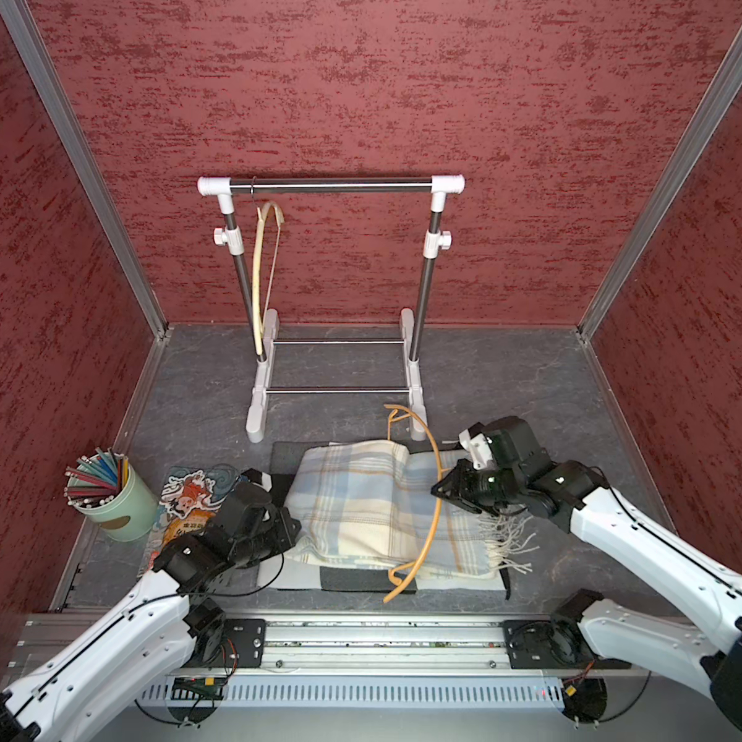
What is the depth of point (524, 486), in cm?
60.8
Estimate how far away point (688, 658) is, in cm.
48.6
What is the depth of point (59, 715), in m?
0.43
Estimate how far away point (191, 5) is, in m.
0.72
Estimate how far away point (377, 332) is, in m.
1.23
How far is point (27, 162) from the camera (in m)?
0.77
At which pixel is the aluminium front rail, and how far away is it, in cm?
(302, 647), 76.8 cm
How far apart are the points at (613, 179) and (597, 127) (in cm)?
13.0
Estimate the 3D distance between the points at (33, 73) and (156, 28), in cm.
23.3
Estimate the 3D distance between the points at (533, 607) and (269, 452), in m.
0.59
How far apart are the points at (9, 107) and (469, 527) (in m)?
1.08
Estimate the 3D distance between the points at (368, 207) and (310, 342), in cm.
37.8
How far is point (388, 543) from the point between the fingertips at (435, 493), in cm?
12.1
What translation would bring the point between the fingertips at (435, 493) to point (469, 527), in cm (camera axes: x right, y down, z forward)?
7.6, 8.2, 5.9
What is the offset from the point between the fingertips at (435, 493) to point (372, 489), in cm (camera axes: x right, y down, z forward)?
-10.9, 1.3, 7.3
